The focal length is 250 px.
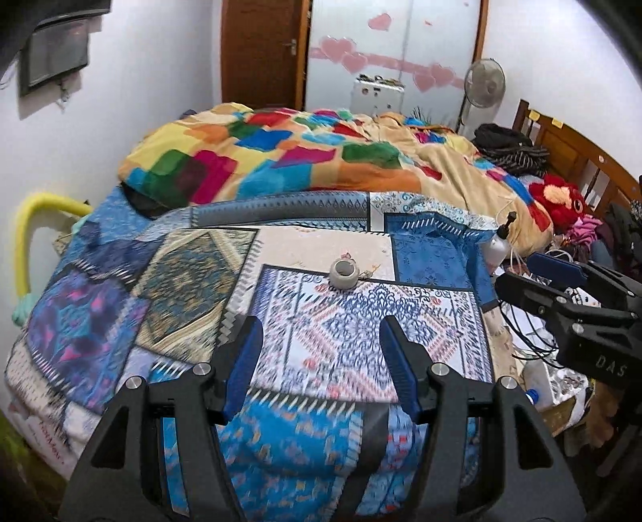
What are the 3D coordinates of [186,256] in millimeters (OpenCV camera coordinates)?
(-218, -5, 357)

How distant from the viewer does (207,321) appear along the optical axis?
0.282 meters

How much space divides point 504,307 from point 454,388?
507 millimetres

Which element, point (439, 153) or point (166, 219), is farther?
point (439, 153)

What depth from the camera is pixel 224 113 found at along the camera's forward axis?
2.666 ft

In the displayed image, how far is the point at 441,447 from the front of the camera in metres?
0.044

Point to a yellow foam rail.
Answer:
(21, 237)

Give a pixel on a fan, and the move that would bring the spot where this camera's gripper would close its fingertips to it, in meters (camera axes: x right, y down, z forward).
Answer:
(484, 86), offset (1.143, -1.246, 0.994)

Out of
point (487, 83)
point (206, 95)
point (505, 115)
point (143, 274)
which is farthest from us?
point (206, 95)

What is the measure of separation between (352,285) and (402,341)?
0.235m

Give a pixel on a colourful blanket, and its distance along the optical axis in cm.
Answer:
[281,157], 57.7 cm

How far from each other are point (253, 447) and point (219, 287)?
21.1 centimetres

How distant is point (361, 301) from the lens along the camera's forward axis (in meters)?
0.319

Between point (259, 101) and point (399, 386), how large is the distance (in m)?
2.882

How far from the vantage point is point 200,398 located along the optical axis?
0.198ft

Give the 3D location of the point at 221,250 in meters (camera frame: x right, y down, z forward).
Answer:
(-0.160, -0.013, 0.370)

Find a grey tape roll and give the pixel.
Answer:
(344, 273)

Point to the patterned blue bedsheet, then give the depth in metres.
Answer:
(181,277), 0.328 metres

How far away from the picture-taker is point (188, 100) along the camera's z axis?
164.0cm

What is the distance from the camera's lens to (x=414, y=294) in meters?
0.330

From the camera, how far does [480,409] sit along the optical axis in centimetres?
6.0

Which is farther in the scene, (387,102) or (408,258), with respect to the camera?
(387,102)
